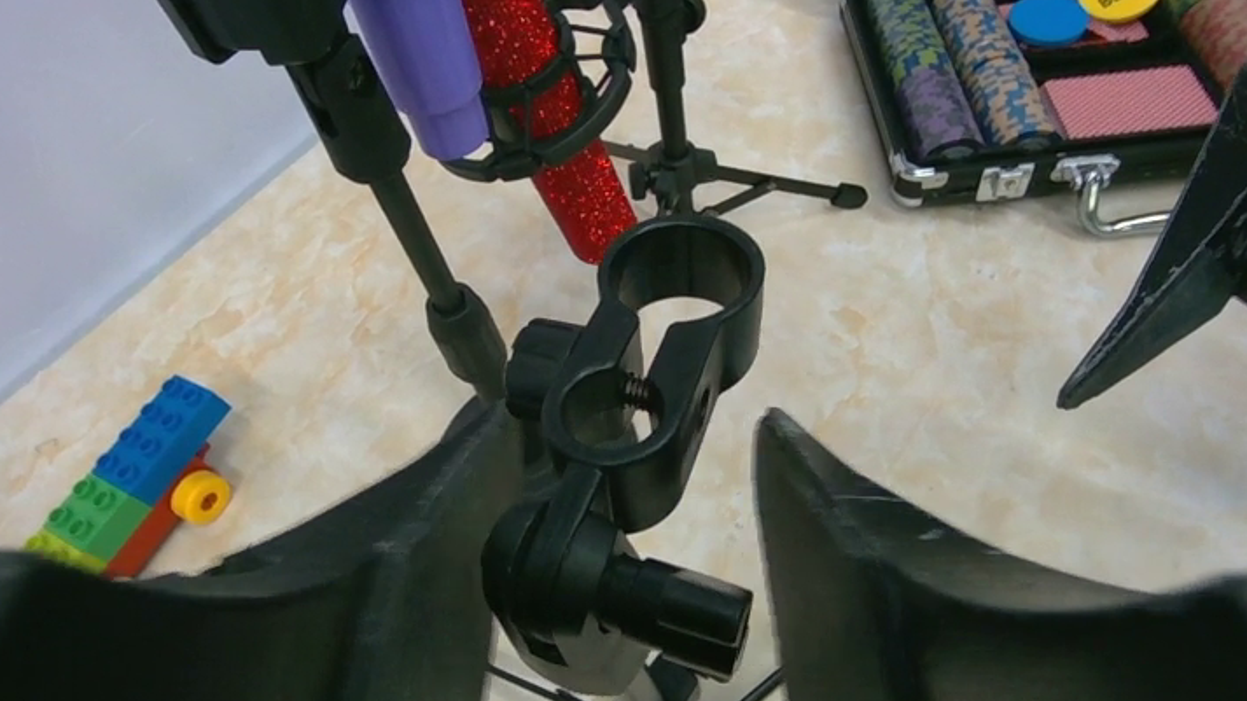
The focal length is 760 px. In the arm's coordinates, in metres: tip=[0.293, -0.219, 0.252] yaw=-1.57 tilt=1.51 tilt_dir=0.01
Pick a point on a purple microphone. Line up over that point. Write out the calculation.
Purple microphone: at (408, 4)
Going straight down, the gripper lands at: (629, 426)
Offset right in the picture ≈ -0.060 m
Offset up in the picture ≈ 0.128 m
Picture right, in the arm's axes = (cos(yaw), sin(yaw)) = (cos(-1.57), sin(-1.57)) = (0.001, -1.000)
Picture up, in the arm's axes = (-sin(yaw), cos(yaw)) = (1.000, 0.001)
Move = offset right × picture right + offset up × picture up = -0.060 × (0.001, -1.000) + 0.128 × (1.000, 0.001) = (0.128, 0.060) m
Goal = tip + move = (0.293, -0.219) + (0.128, 0.060) = (0.421, -0.159) m
Length of the move = √(0.128² + 0.060²) = 0.141 m
Already lined up (within 0.02 m)? 0.141 ≥ 0.02, so no
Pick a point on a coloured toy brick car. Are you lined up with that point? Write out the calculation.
Coloured toy brick car: at (151, 486)
Going straight down, the gripper lands at: (629, 426)
Offset right in the picture ≈ -0.287 m
Offset up in the picture ≈ 0.095 m (as if seen from straight overhead; perspective puts the point's pixel below the landing spot)
Picture right, in the arm's axes = (cos(yaw), sin(yaw)) = (cos(-1.57), sin(-1.57)) = (0.001, -1.000)
Picture up, in the arm's axes = (-sin(yaw), cos(yaw)) = (1.000, 0.001)
Move = offset right × picture right + offset up × picture up = -0.287 × (0.001, -1.000) + 0.095 × (1.000, 0.001) = (0.095, 0.287) m
Goal = tip + move = (0.293, -0.219) + (0.095, 0.287) = (0.388, 0.068) m
Length of the move = √(0.095² + 0.287²) = 0.302 m
Lined up (within 0.02 m)? 0.302 ≥ 0.02, so no
